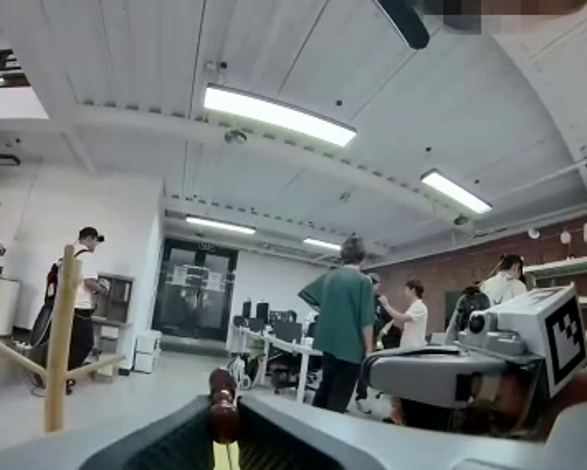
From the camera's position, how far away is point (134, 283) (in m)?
2.841

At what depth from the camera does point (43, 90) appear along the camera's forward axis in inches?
57.86

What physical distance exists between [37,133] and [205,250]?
12.454 ft

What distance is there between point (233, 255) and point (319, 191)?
2490mm

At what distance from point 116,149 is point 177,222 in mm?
2169

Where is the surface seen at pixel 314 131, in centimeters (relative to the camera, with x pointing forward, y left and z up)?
(216.2, -20.3, 88.2)

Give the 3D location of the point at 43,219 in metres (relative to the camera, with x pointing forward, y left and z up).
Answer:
(2.565, 3.620, 0.403)

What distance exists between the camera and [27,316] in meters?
2.088

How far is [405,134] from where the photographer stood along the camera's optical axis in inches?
108.21

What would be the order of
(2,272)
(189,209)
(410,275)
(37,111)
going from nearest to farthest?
(37,111)
(2,272)
(189,209)
(410,275)

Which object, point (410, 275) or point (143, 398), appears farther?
point (410, 275)

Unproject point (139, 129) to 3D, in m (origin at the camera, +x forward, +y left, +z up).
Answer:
(2.359, 1.609, 1.233)

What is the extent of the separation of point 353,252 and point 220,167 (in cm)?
225.2

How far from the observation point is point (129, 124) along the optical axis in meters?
2.237

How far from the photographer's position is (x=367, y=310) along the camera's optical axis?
6.550ft

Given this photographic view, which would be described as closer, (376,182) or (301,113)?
(301,113)

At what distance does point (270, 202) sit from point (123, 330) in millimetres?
3214

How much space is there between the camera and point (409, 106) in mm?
2368

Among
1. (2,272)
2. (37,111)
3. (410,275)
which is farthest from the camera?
(410,275)

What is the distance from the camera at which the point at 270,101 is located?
6.129 ft

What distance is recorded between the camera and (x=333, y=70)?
205.3 centimetres

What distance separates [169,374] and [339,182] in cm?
382.3

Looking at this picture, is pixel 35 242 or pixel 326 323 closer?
pixel 326 323
